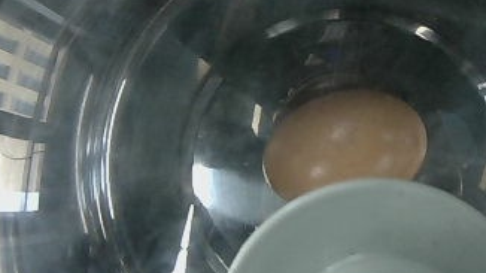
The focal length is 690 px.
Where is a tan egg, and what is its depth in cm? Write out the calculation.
Pixel: (346, 135)
Edges: (264, 153), (424, 126)
Span in pixels = sqrt((424 - 264)**2 + (153 - 126)**2) = 162 px
Real span ~ 6.0 cm
Depth = focal length * real span / span in pixels = 690 * 6.0 / 162 = 25.6 cm
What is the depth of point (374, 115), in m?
0.25
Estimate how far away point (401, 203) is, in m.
0.15
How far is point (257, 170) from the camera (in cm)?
27.0
